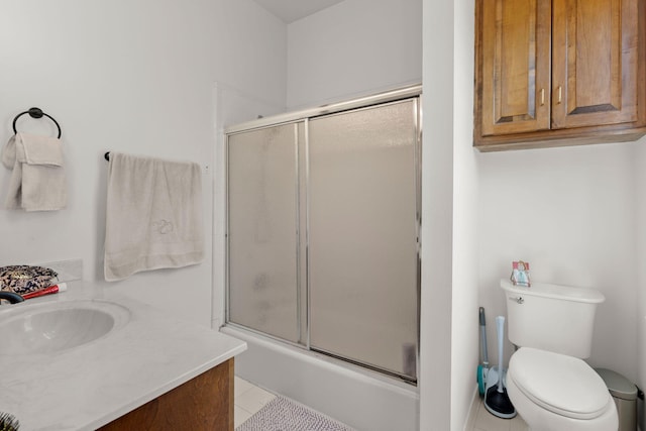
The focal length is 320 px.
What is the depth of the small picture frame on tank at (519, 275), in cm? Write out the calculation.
Endpoints: (520, 260), (520, 286)
True size: about 14.3 cm
Size in pixels = 286 - 260 = 26 px
Depth = focal length * true size / size in pixels = 320 * 14.3 / 26 = 176.0 cm
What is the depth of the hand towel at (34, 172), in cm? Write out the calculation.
Endpoints: (34, 134), (34, 211)
True size: about 31.5 cm
Size in pixels = 211 - 134 = 77 px
Depth = focal length * true size / size in pixels = 320 * 31.5 / 77 = 130.9 cm
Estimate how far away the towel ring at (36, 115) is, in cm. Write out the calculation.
Endpoints: (11, 124), (61, 129)
True size: about 21.4 cm
Size in pixels = sqrt((61 - 11)^2 + (129 - 124)^2) = 50 px
Depth = focal length * true size / size in pixels = 320 * 21.4 / 50 = 137.0 cm
